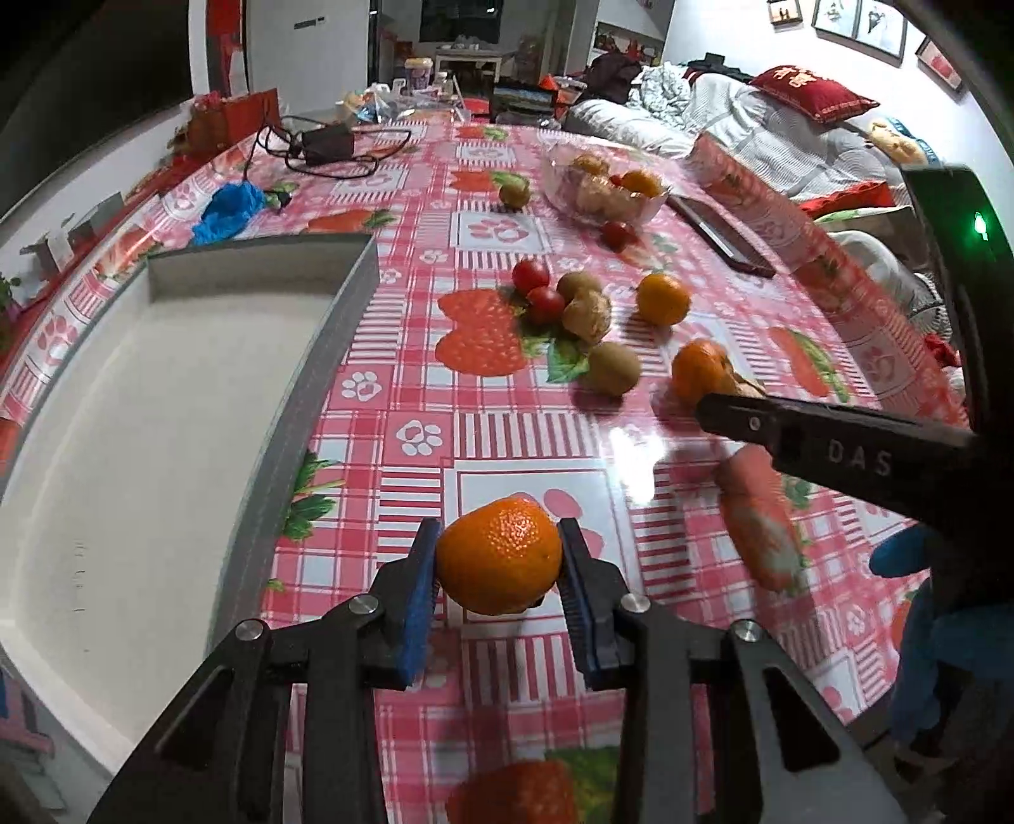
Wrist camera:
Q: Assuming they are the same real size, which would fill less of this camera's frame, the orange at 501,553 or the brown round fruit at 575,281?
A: the brown round fruit
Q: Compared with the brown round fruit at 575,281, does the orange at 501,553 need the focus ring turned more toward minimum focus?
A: yes
